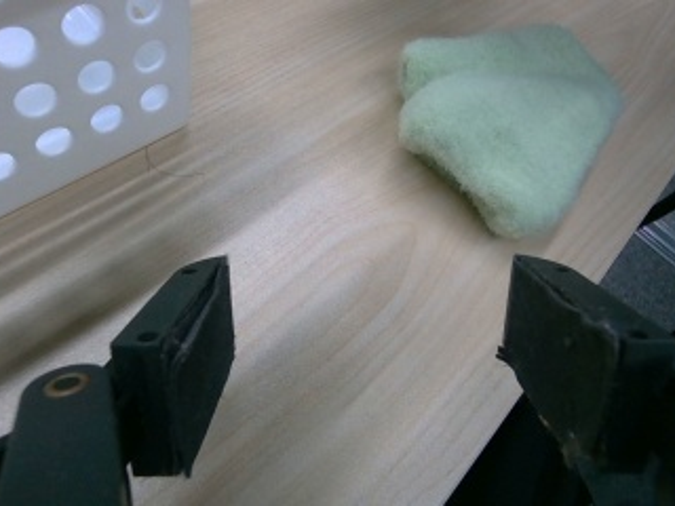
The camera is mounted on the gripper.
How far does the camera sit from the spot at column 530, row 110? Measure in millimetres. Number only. 164
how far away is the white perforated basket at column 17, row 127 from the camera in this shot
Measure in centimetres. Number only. 10.8
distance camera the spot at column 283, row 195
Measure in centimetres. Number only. 15.6
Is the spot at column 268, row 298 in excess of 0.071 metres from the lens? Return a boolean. True
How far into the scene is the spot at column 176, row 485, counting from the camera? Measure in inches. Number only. 4.3
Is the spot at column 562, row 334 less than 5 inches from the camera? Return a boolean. True
